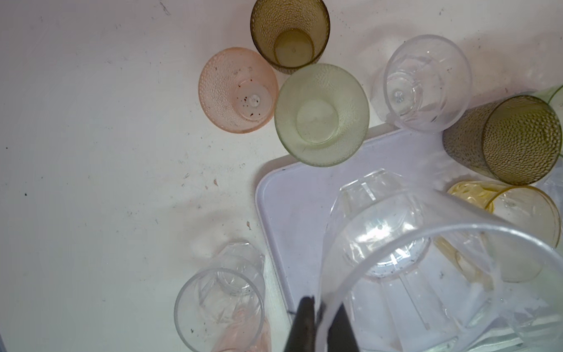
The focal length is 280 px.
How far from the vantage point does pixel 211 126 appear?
0.348 metres

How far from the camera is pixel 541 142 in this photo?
227 mm

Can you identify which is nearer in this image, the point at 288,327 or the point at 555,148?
the point at 555,148

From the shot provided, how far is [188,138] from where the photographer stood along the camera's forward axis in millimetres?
352

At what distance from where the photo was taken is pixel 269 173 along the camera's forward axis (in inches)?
13.28

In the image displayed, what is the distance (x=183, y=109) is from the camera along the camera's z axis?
13.71 inches

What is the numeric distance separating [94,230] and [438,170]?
0.427 meters

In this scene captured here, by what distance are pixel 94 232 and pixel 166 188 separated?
0.101 m

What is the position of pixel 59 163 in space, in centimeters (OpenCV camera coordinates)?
(-25.8, -1.6, 37.0)

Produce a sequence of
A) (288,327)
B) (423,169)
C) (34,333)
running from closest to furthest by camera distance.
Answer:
(423,169) → (288,327) → (34,333)

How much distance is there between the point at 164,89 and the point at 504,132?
36.4cm

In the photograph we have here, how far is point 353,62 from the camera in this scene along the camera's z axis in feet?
1.061

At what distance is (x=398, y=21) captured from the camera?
0.312 metres

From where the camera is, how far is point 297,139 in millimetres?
234

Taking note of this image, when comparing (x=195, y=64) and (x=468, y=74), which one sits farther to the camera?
(x=195, y=64)

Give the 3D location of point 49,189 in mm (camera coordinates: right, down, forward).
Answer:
(-271, 13, 375)

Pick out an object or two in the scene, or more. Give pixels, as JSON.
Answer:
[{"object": "clear glass", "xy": [436, 279]}]

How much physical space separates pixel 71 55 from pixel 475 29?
18.92 inches
